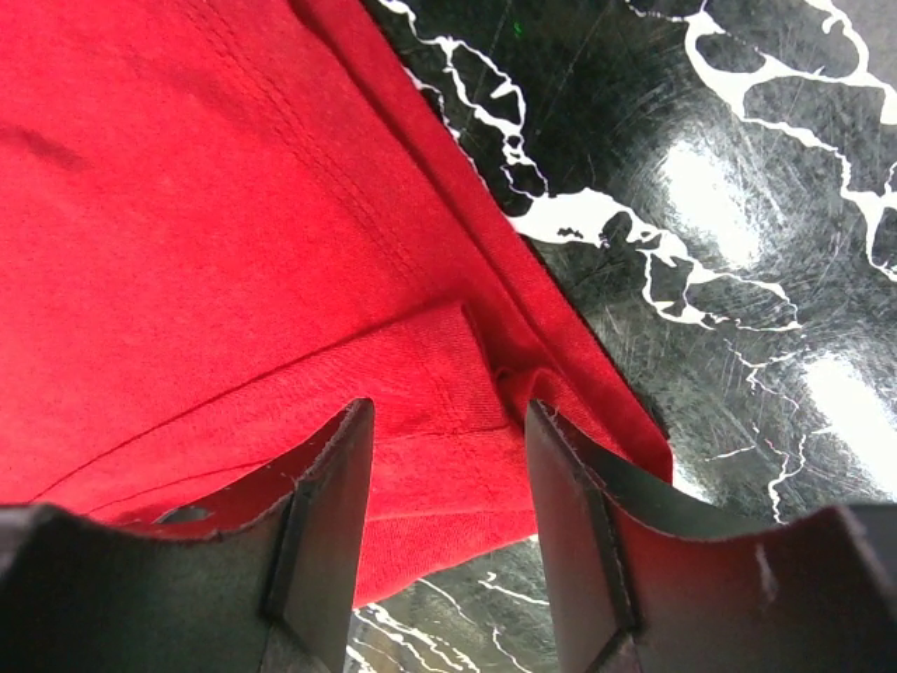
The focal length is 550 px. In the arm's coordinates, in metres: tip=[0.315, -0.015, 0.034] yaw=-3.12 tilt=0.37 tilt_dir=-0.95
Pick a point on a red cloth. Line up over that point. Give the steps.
Red cloth: at (250, 239)
Going straight down, the gripper lands at: (458, 384)
Gap right in the picture ≈ -0.063 m
Gap up in the picture ≈ 0.036 m
Picture right, in the arm's axes = (cos(yaw), sin(yaw)) = (cos(-3.12), sin(-3.12)) = (-1.000, -0.022)
Picture up, in the arm's axes = (-sin(yaw), cos(yaw)) = (0.022, -1.000)
Move = gap right · picture right + gap up · picture up = -0.063 · (-1.000, -0.022) + 0.036 · (0.022, -1.000) = (0.064, -0.035) m
Target = tip + move = (0.315, -0.015) + (0.064, -0.035) = (0.379, -0.050) m
Distance to move = √(0.064² + (-0.035)²) = 0.073 m
Lined up before the move (within 0.02 m)? 0.073 ≥ 0.02, so no
